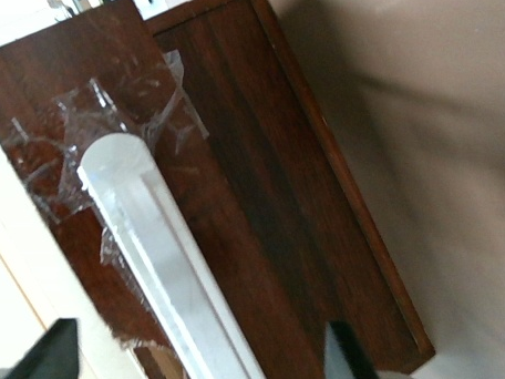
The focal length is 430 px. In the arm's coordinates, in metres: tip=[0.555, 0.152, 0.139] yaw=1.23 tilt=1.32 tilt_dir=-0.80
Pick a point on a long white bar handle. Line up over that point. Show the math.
Long white bar handle: at (174, 274)
Spot straight below the gripper: (497, 122)
Error right in the picture ≈ -0.016 m
Error up in the picture ≈ -0.006 m
Picture right, in the arm's axes = (cos(yaw), sin(yaw)) = (cos(1.23), sin(1.23)) = (0.334, 0.942)
Picture up, in the arm's axes = (-sin(yaw), cos(yaw)) = (-0.942, 0.334)
Move = error right × picture right + error up × picture up = -0.016 × (0.334, 0.942) + (-0.006) × (-0.942, 0.334) = (0.000, -0.017) m
Target = tip + move = (0.555, 0.152) + (0.000, -0.017) = (0.555, 0.135) m
Length of the move = √(0.000² + (-0.017)²) = 0.017 m
Lined up to begin with (within 0.02 m)? 0.017 < 0.02, so yes
